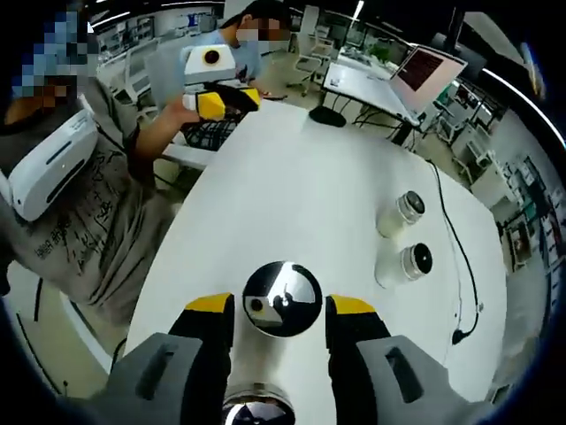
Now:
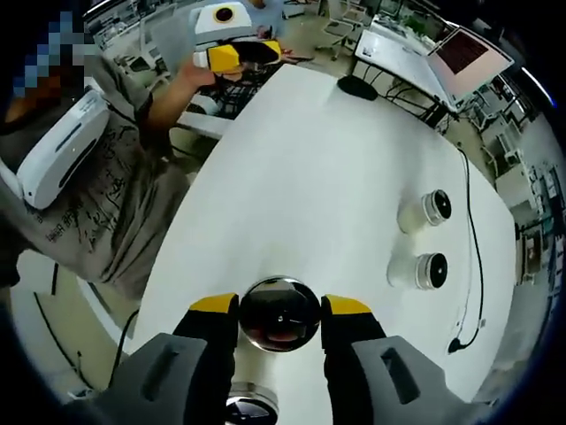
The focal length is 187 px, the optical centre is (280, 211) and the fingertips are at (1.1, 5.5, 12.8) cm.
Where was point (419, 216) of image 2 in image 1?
[397, 220]
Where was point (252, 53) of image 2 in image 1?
[235, 100]
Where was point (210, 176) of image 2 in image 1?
[199, 199]
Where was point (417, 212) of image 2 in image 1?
[395, 217]
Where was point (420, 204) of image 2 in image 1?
[395, 208]
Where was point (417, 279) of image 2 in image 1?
[405, 270]
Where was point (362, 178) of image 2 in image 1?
[339, 194]
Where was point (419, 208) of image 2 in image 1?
[395, 212]
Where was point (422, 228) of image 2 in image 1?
[401, 229]
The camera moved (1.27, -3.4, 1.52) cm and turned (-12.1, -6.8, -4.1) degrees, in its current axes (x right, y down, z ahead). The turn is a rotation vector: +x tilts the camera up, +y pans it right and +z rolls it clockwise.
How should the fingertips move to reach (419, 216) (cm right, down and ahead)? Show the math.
In image 1: (397, 220)
Lens distortion: large, but it mostly cancels out here
Without the rotation = (397, 220) rotated by (12.1, 6.8, 4.1) degrees = (432, 189)
Disparity in y = 189 - 216 = -27 px
Pixels from centre = 189 - 211 = -22 px
Depth = (focal length · move down - pixels from centre · move ahead) / disparity = (187 · (-3.4) - (-22) · 1.52) / (-27) = (-635.8 - (-33.44)) / (-27) = -602.36 / (-27) = 22.3 cm
Right of the camera ≈ 20.7 cm
Down from the camera ≈ 0.7 cm
From the fingertips = (right, down, depth) - fingertips = (20.7, 0.7, 22.3) - (1.1, 5.5, 12.8) = (19.6, -4.8, 9.5) cm
Between the fingers? no
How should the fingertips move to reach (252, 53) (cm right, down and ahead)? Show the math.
In image 1: (235, 100)
Lens distortion: too large to triangulate
Depth by eye ≈ 15.0 cm
Right of the camera ≈ -3.2 cm
Down from the camera ≈ -17.5 cm
From the fingertips = (right, down, depth) - fingertips = (-3.2, -17.5, 15.0) - (1.1, 5.5, 12.8) = (-4.3, -23.0, 2.2) cm
Between the fingers? no
